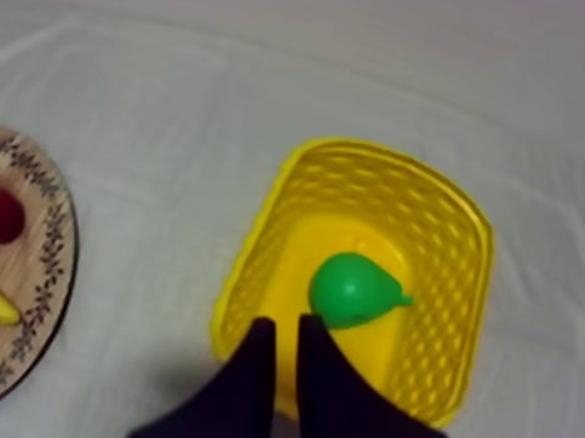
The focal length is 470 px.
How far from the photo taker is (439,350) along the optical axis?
34.8 centimetres

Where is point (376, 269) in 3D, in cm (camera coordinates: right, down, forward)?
(7.0, 4.2, 38.9)

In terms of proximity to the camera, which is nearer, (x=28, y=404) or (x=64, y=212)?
(x=28, y=404)

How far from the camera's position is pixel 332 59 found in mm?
535

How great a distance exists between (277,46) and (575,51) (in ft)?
1.156

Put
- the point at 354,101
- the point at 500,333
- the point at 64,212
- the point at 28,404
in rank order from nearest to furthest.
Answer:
the point at 28,404, the point at 64,212, the point at 500,333, the point at 354,101

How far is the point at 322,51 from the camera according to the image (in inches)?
20.89

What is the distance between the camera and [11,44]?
0.474m

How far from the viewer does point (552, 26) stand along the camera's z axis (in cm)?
43.1

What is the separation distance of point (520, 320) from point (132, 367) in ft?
1.230

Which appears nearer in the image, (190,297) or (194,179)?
(190,297)

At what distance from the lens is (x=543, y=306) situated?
0.448m

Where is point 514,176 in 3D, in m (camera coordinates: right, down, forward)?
(0.263, -0.052, 0.515)

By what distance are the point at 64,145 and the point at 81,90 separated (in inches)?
2.86

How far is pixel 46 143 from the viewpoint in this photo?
0.427 m

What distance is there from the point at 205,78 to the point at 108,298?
258 mm

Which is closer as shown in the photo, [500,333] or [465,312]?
[465,312]

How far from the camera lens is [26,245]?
1.226ft

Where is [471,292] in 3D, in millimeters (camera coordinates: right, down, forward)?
(141, 58, 351)

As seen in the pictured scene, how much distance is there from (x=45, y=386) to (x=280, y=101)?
1.199 ft

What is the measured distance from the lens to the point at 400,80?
0.541 metres

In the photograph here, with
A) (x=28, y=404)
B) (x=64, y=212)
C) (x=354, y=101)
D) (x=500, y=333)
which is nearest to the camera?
(x=28, y=404)

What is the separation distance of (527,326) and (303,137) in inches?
12.07
